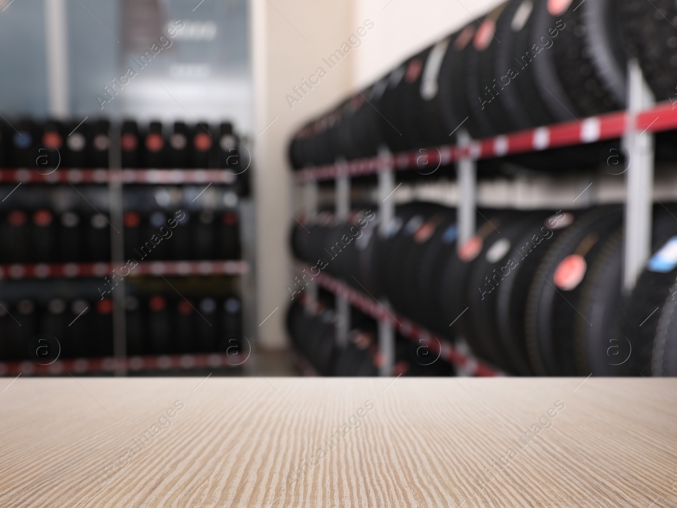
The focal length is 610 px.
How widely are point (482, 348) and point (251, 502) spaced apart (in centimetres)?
158

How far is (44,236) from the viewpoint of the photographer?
15.7 ft

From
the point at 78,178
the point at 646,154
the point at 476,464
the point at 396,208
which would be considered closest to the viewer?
the point at 476,464

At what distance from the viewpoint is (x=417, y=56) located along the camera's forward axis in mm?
2423

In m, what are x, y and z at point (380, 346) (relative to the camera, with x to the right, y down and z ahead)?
(0.23, 0.50, 3.34)

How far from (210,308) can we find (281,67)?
246cm

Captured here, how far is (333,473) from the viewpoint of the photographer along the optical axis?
1.43ft

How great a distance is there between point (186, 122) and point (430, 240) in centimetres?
326

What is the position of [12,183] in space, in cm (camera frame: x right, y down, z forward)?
(-275, -59, 514)

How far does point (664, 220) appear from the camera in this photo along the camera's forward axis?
1.32 metres

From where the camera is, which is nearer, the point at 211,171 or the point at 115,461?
the point at 115,461

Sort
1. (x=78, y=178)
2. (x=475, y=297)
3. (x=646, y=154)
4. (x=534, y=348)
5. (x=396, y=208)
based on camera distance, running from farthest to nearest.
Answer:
(x=78, y=178), (x=396, y=208), (x=475, y=297), (x=534, y=348), (x=646, y=154)

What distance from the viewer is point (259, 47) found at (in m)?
5.99

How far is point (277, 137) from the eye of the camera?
19.7ft

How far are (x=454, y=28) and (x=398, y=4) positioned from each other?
1.13m

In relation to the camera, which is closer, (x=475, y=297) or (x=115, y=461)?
(x=115, y=461)

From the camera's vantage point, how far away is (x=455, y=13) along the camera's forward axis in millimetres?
3661

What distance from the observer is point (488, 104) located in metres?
1.87

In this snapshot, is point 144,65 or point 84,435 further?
point 144,65

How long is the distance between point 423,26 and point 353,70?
1.89 m

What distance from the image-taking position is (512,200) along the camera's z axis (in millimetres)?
3301

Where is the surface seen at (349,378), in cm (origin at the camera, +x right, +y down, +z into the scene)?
(1, 16, 77)

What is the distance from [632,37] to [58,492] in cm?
125
